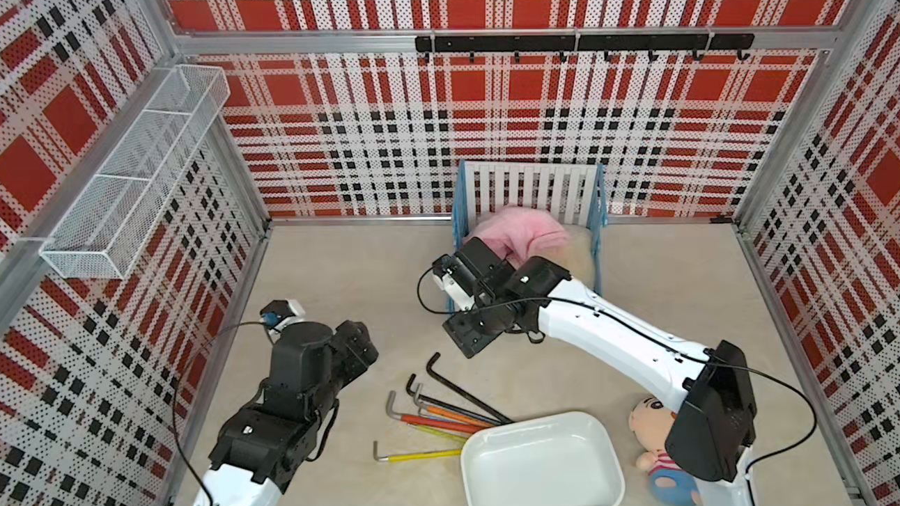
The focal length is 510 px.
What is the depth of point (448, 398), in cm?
94.4
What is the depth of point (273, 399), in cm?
55.5
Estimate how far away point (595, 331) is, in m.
0.552
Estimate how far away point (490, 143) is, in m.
1.137
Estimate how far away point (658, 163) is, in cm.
117.7
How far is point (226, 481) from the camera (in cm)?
48.5
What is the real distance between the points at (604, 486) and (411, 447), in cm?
33.3
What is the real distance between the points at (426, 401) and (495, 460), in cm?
16.7
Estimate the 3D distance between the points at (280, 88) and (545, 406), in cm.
80.0
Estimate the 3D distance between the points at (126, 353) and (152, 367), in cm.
7.1
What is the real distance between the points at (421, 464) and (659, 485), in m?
0.383
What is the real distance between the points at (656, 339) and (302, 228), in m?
0.965
